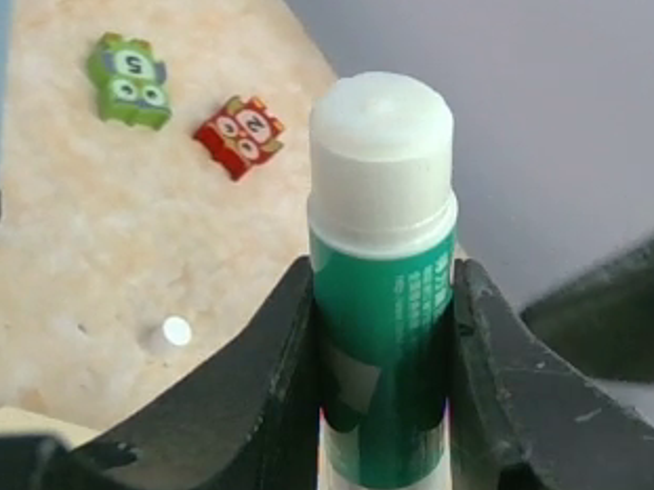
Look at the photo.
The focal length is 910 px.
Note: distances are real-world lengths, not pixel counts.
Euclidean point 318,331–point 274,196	59.0 cm
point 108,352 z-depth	55.7 cm
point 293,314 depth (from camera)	12.3 cm
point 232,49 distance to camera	77.4 cm
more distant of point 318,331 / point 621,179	Point 621,179
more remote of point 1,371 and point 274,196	Point 274,196
